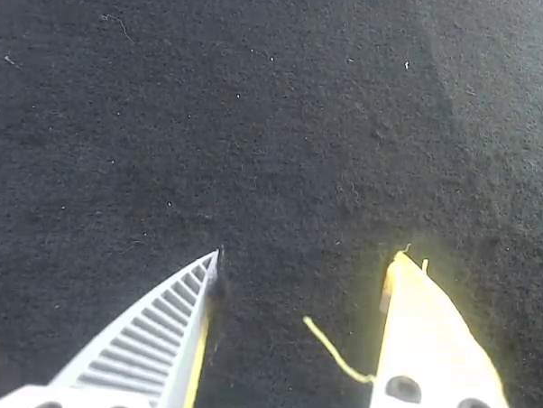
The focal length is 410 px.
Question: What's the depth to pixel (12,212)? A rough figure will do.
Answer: About 172 millimetres.

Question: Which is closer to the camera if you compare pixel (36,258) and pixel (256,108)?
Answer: Pixel (36,258).

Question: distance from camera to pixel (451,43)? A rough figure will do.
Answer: About 308 millimetres.

